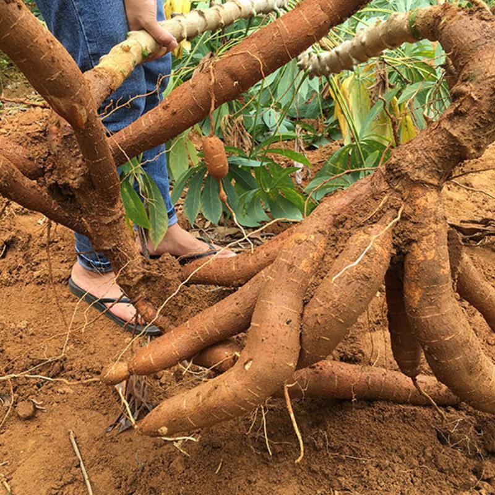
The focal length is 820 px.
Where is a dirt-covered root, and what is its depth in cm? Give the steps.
Pixel: (343, 381)
Edge pixels: (194, 359), (458, 398)
Size in pixels = √((458 - 194)² + (398 - 359)²) = 267 px
Actual size ≈ 47.3 cm
Depth = focal length · actual size / size in pixels = 820 · 47.3 / 267 = 145.3 cm
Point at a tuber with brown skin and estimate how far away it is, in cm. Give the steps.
Pixel: (257, 351)
Edge pixels: (174, 433), (324, 234)
Size in pixels = √((324 - 174)² + (433 - 234)²) = 249 px
Actual size ≈ 37.8 cm
Depth = focal length · actual size / size in pixels = 820 · 37.8 / 249 = 124.5 cm
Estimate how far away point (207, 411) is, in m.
1.253
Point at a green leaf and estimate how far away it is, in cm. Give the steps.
Pixel: (156, 211)
Edge pixels: (149, 175), (159, 242)
Size in pixels = √((159 - 149)² + (242 - 175)²) = 68 px
Actual size ≈ 13.9 cm
Depth = focal length · actual size / size in pixels = 820 · 13.9 / 68 = 167.6 cm
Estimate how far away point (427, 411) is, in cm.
149.0
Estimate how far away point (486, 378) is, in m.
1.323
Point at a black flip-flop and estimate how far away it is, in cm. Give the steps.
Pixel: (108, 312)
Edge pixels: (68, 284), (160, 334)
Size in pixels = √((160 - 68)² + (334 - 284)²) = 105 px
Actual size ≈ 22.3 cm
Depth = focal length · actual size / size in pixels = 820 · 22.3 / 105 = 174.2 cm
